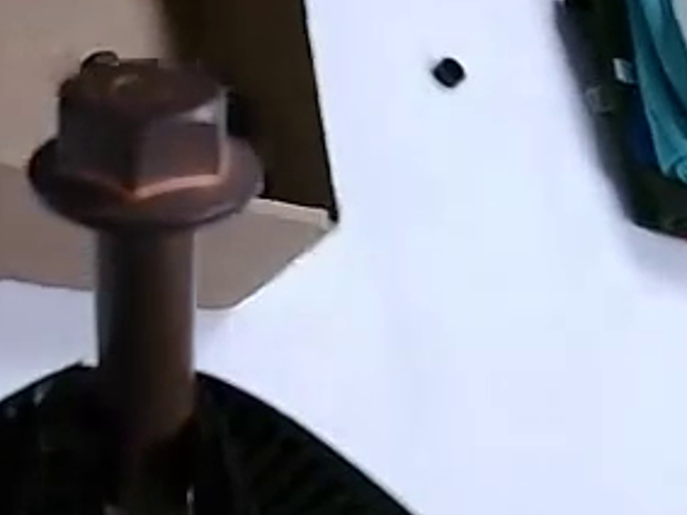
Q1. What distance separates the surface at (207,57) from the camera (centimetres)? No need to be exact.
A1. 45 centimetres

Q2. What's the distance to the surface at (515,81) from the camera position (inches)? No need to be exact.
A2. 23 inches

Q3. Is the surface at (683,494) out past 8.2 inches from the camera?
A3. Yes

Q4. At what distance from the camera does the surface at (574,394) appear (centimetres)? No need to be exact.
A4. 49 centimetres

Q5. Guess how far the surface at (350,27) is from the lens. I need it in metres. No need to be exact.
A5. 0.53 metres

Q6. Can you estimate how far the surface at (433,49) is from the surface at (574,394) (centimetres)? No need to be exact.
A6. 18 centimetres

